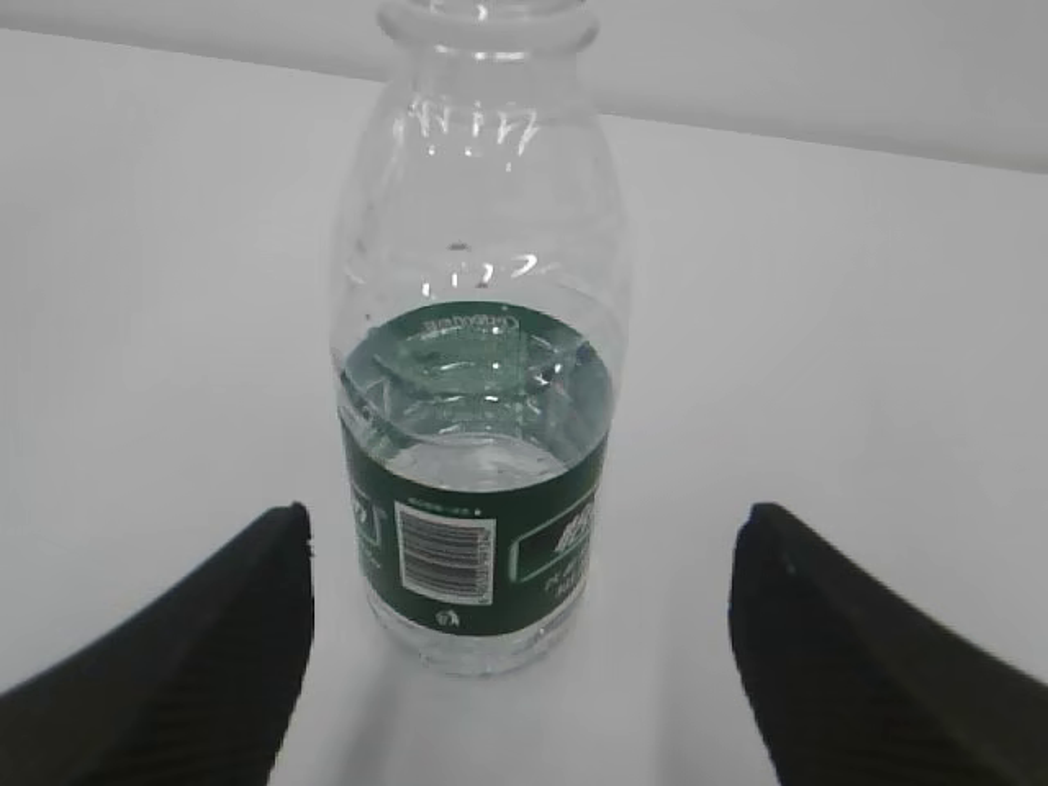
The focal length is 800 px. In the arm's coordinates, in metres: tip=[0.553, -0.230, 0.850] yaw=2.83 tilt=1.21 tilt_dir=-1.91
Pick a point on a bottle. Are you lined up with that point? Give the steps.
Bottle: pixel (482, 266)
Where the gripper would land, going straight down: (485, 758)
Error right in the picture ≈ -0.003 m
Error up in the picture ≈ 0.200 m
Picture right, in the arm's axes = (cos(yaw), sin(yaw)) = (cos(2.83), sin(2.83)) = (-0.952, 0.307)
Picture up, in the arm's axes = (-sin(yaw), cos(yaw)) = (-0.307, -0.952)
Move = error right · picture right + error up · picture up = -0.003 · (-0.952, 0.307) + 0.200 · (-0.307, -0.952) = (-0.059, -0.191) m
Goal = tip + move = (0.553, -0.230) + (-0.059, -0.191) = (0.494, -0.421) m
Distance to move = √((-0.059)² + (-0.191)²) = 0.200 m
Lined up (within 0.02 m)? 0.200 ≥ 0.02, so no
